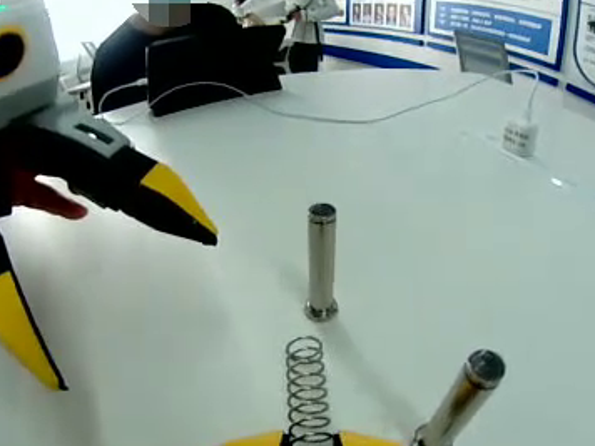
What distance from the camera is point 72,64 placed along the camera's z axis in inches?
128.67

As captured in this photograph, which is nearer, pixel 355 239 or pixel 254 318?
pixel 254 318

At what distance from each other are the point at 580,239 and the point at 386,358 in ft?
0.68

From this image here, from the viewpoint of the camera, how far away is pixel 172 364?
0.14 metres

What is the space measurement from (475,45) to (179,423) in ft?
6.69

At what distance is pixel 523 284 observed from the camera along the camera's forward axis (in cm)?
17.9

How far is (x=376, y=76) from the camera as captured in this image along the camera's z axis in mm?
724

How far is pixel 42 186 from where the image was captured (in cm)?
18.1

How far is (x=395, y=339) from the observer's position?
153 millimetres

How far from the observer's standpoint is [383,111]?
18.65 inches

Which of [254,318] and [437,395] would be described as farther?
[254,318]

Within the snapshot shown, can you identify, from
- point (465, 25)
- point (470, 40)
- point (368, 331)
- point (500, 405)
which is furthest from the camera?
point (465, 25)

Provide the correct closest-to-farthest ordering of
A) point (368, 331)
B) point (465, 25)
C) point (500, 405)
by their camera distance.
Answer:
point (500, 405)
point (368, 331)
point (465, 25)

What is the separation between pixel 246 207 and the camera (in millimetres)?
255

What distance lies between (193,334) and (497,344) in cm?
15.0

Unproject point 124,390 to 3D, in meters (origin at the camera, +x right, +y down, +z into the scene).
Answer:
(-0.079, 0.072, 0.131)

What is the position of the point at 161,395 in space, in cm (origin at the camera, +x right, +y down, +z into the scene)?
(-6.0, 7.2, 13.0)

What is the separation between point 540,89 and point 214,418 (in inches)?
92.70

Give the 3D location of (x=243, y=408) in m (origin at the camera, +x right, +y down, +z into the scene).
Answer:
(-0.023, 0.073, 0.126)

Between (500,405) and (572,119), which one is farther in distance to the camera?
(572,119)

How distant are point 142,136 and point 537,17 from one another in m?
2.25

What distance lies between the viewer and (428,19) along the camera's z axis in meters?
2.30

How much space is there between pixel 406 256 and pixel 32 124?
22.6 cm
